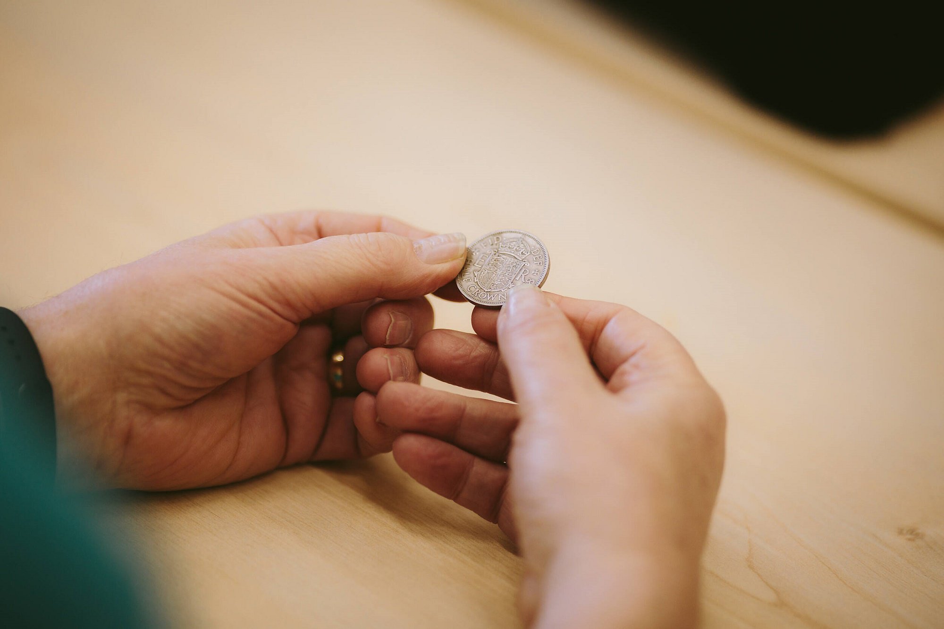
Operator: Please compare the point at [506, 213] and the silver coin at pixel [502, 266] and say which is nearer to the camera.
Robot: The silver coin at pixel [502, 266] is closer.
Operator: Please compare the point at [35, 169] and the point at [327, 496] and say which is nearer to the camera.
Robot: The point at [327, 496] is closer.
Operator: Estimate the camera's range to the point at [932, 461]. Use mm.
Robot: Around 258 mm.
